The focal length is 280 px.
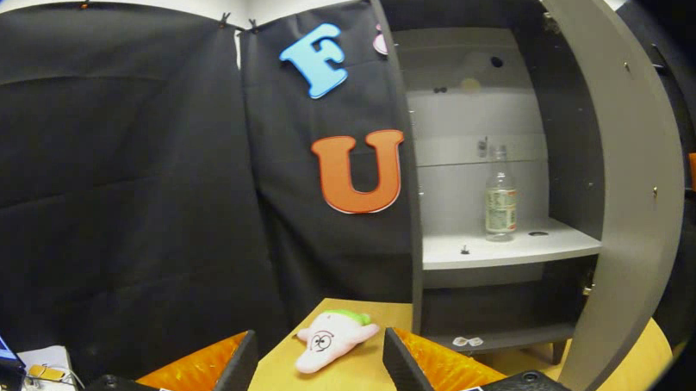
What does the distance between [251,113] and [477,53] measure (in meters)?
0.81

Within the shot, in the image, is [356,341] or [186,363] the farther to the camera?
[356,341]

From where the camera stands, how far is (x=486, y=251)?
0.43 meters

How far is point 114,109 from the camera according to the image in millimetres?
516

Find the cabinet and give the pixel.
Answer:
[508, 159]

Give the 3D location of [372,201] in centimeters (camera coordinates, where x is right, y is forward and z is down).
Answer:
(8.1, 90.5, 2.0)

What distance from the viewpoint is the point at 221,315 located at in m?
0.78

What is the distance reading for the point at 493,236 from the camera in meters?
0.47

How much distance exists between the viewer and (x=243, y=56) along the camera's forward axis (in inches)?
36.37

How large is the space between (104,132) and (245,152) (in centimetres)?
50.4

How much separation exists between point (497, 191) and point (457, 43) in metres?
0.48

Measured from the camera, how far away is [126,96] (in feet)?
1.78

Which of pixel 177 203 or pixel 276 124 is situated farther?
pixel 276 124

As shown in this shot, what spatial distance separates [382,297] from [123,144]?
102.4 centimetres

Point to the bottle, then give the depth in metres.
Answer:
(500, 202), 0.455 metres

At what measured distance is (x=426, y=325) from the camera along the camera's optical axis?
54.5 centimetres

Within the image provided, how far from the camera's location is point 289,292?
1.03 metres

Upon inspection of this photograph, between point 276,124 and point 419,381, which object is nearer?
point 419,381

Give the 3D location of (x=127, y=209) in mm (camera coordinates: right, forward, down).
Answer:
(-583, 562, 31)
